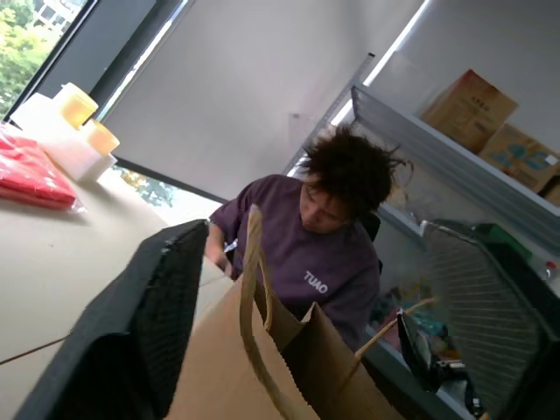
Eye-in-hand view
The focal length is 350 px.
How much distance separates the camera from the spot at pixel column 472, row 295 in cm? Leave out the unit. 7.8
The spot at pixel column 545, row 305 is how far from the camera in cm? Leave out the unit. 6.1
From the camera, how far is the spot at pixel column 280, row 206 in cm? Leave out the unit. 97.5
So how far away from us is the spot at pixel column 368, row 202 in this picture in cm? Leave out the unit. 83.1
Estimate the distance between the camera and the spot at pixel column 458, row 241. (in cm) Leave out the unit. 8.3
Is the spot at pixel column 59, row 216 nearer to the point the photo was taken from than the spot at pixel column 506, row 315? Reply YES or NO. NO
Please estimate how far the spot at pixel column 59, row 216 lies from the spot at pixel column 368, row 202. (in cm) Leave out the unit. 63.3
